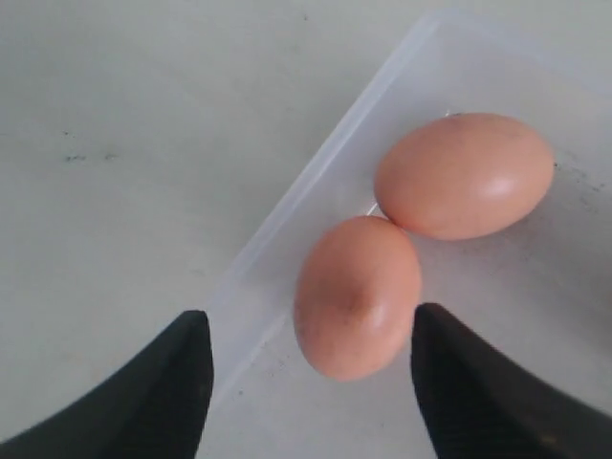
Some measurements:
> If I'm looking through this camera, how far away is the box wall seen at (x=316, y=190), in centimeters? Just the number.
21.1
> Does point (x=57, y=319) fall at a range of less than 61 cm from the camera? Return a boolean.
true
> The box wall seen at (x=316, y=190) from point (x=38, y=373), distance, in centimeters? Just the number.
17.2
